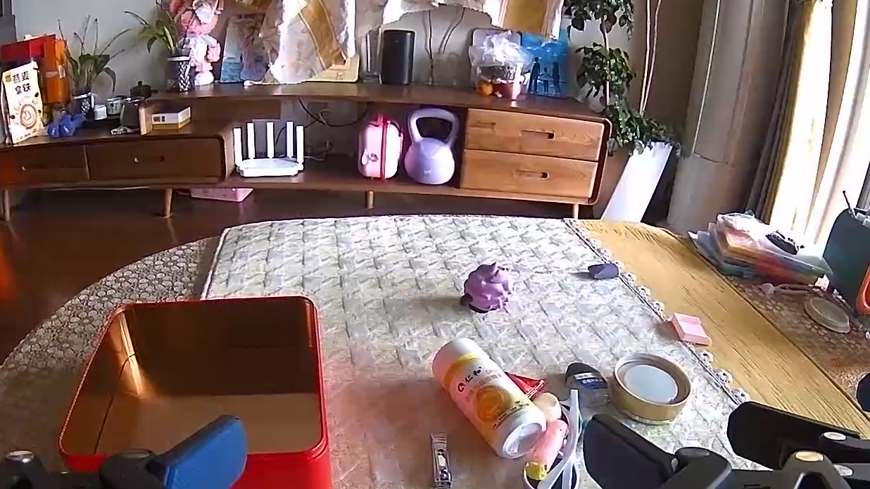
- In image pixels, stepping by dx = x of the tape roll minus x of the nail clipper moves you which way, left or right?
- Right.
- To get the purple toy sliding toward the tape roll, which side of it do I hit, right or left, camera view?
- Left.
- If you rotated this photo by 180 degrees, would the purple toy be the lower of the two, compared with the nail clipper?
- Yes.
